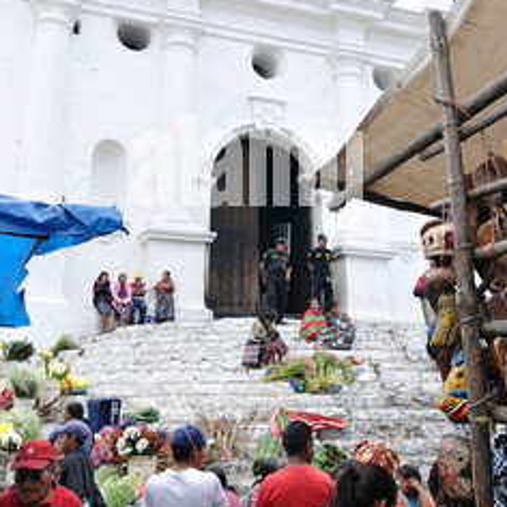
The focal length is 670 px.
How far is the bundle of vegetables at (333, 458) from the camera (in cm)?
600.4
